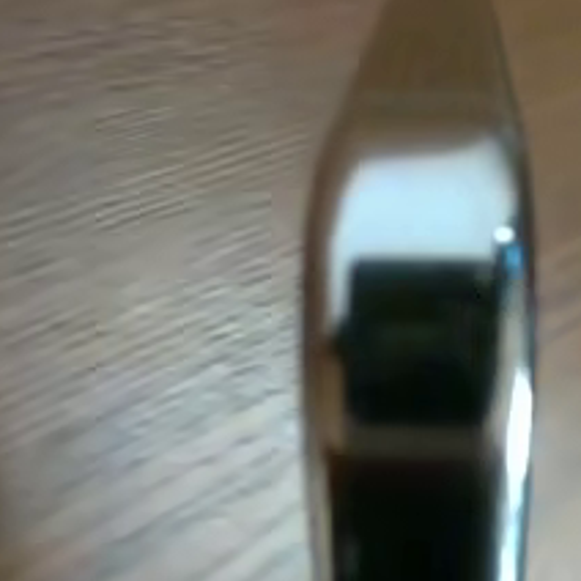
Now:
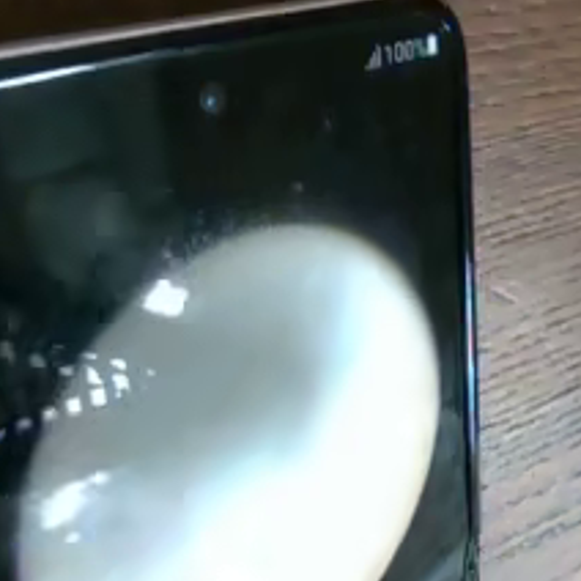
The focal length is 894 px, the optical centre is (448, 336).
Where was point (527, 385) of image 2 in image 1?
[163, 359]
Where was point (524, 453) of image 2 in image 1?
[177, 424]
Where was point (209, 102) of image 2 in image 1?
moved
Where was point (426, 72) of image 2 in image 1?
moved
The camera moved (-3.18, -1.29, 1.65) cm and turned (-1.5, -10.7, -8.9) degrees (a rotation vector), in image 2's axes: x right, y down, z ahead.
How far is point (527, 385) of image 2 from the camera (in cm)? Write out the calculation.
Match in image 1: (163, 359)
Lens distortion: small
Without the rotation = (163, 359) rotated by (1.5, 10.7, 8.9) degrees = (340, 305)
Parallax in x = 340 − 527 = -187 px
Pixels from centre = 340 − 448 = -108 px
Depth = (focal length × move right − pixels from centre × move ahead) ÷ parallax = (894 × (-3.18) − (-108) × 1.65) ÷ (-187) = (-2842.92 − (-178.2)) ÷ (-187) = -2664.72 ÷ (-187) = 14.2 cm
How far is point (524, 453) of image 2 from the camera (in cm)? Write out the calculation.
Match in image 1: (177, 424)
Lens distortion: small
Without the rotation = (177, 424) rotated by (1.5, 10.7, 8.9) degrees = (343, 369)
Parallax in x = 343 − 524 = -181 px
Pixels from centre = 343 − 448 = -105 px
Depth = (focal length × move right − pixels from centre × move ahead) ÷ parallax = (894 × (-3.18) − (-105) × 1.65) ÷ (-181) = (-2842.92 − (-173.25)) ÷ (-181) = -2669.67 ÷ (-181) = 14.7 cm
